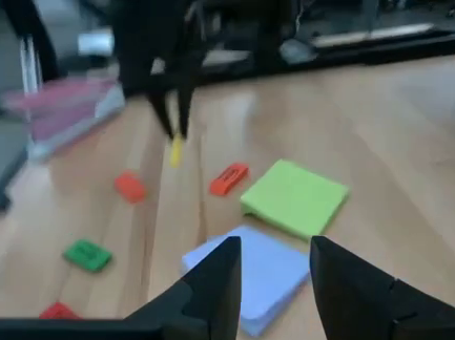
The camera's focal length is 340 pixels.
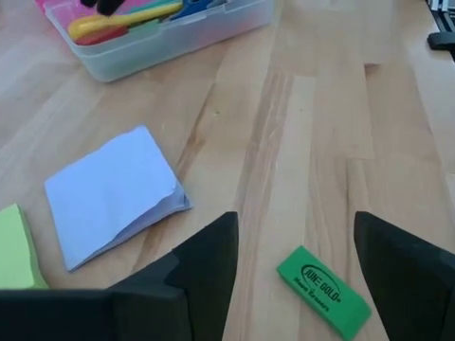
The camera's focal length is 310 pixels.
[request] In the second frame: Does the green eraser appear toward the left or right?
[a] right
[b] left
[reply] a
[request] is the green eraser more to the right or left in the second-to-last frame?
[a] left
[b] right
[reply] a
